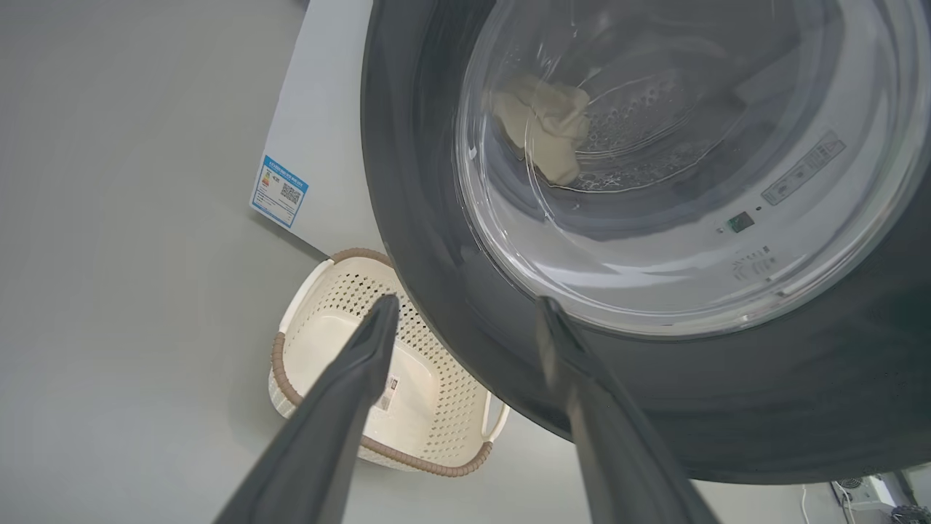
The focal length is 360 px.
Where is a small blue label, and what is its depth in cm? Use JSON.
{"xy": [279, 193], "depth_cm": 52.4}
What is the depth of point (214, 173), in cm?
58.8
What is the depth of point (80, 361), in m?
0.377
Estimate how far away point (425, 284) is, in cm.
36.5
